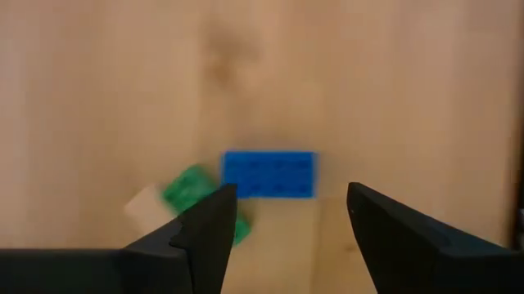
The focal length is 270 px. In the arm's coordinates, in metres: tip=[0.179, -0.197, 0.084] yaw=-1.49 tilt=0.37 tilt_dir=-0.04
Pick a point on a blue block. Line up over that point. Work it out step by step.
Blue block: at (268, 173)
Where the gripper would land: (273, 178)
Gap right in the picture ~ -0.004 m
Gap up in the picture ~ 0.003 m
Picture right, in the arm's axes = (cos(yaw), sin(yaw)) = (cos(-1.49), sin(-1.49)) = (0.081, -0.997)
Picture up, in the arm's axes = (-sin(yaw), cos(yaw)) = (0.997, 0.081)
Move = gap right * picture right + gap up * picture up = -0.004 * (0.081, -0.997) + 0.003 * (0.997, 0.081) = (0.003, 0.004) m
Target = tip + move = (0.179, -0.197) + (0.003, 0.004) = (0.182, -0.193) m
Length of the move = sqrt(0.003**2 + 0.004**2) = 0.005 m
Lined up to begin with (within 0.02 m)? 0.005 < 0.02, so yes
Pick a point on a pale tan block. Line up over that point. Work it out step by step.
Pale tan block: at (145, 203)
Where the gripper would land: (273, 178)
Gap right in the picture ~ -0.101 m
Gap up in the picture ~ -0.021 m
Picture right, in the arm's axes = (cos(yaw), sin(yaw)) = (cos(-1.49), sin(-1.49)) = (0.081, -0.997)
Picture up, in the arm's axes = (-sin(yaw), cos(yaw)) = (0.997, 0.081)
Move = gap right * picture right + gap up * picture up = -0.101 * (0.081, -0.997) + (-0.021) * (0.997, 0.081) = (-0.029, 0.099) m
Target = tip + move = (0.179, -0.197) + (-0.029, 0.099) = (0.150, -0.098) m
Length of the move = sqrt((-0.029)**2 + 0.099**2) = 0.103 m
Lined up to begin with (within 0.02 m)? 0.103 >= 0.02, so no
